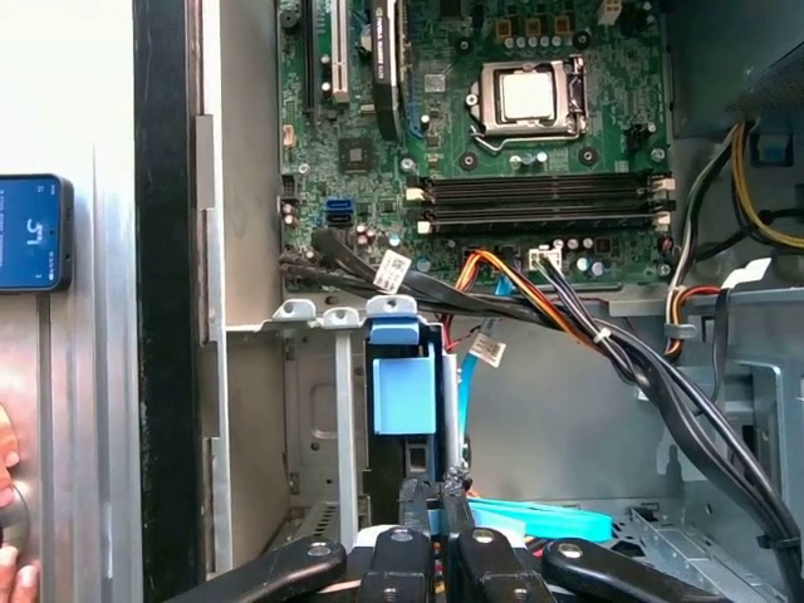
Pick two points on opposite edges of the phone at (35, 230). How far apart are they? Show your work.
Actual span ≈ 7.8 cm
Edge pixels: (35, 175), (35, 292)
Apparent span = 292 - 175 = 117 px
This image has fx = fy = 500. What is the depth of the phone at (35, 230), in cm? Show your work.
Depth = focal length · actual span / apparent span = 500 · 7.8 / 117 = 33.3 cm
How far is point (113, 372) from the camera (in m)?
0.337
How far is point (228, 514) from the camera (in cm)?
16.3
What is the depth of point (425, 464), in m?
0.176
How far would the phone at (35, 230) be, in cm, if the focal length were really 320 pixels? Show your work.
Depth = focal length · actual span / apparent span = 320 · 7.8 / 117 = 21.3 cm
